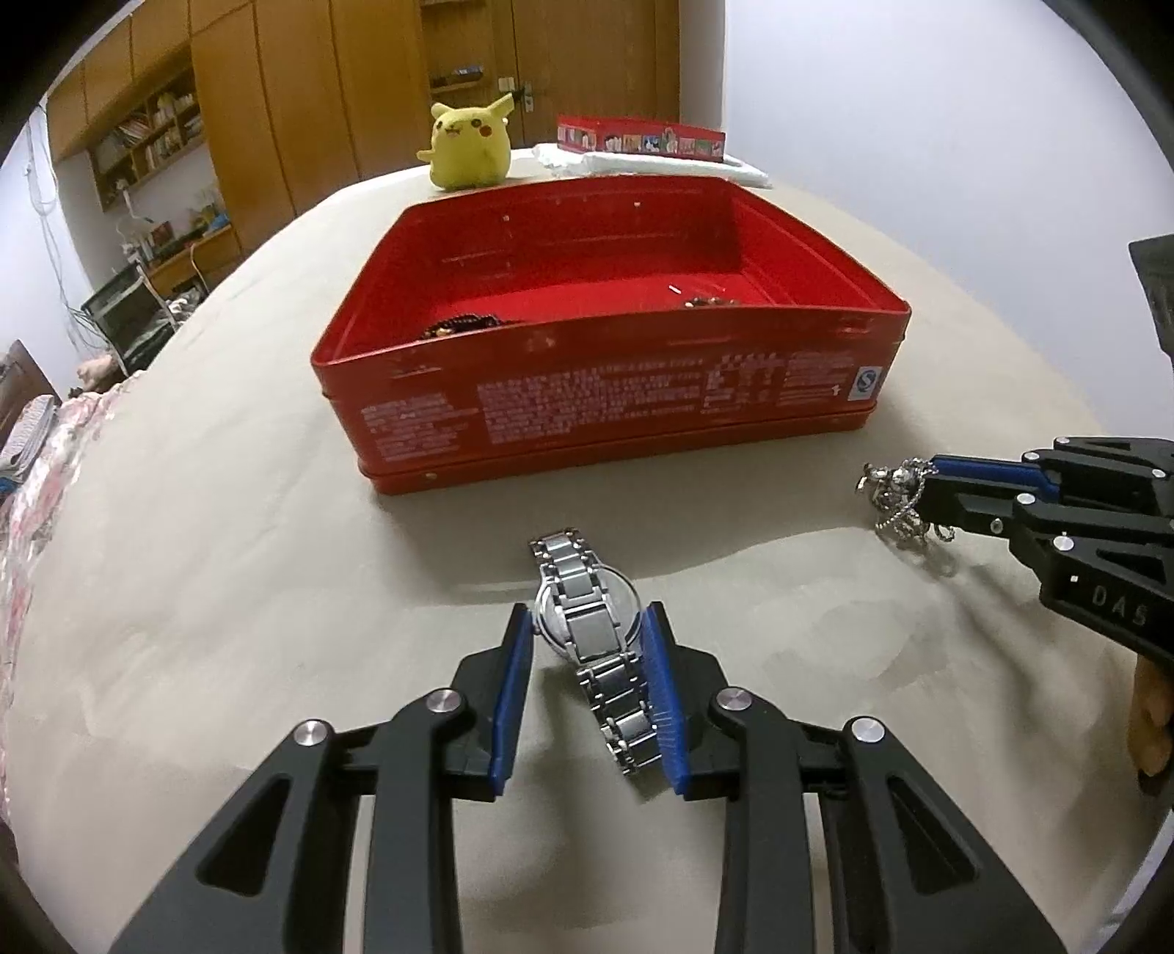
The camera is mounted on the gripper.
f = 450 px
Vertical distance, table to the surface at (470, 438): 2.3 cm.
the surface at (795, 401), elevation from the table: 2.2 cm.
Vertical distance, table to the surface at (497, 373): 4.9 cm.
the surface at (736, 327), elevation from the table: 5.8 cm.
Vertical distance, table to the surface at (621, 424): 1.9 cm.
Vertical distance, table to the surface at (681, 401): 2.7 cm.
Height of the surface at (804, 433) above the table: 0.0 cm.
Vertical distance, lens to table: 13.3 cm.
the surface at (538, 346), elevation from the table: 5.7 cm.
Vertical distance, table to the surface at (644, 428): 1.5 cm.
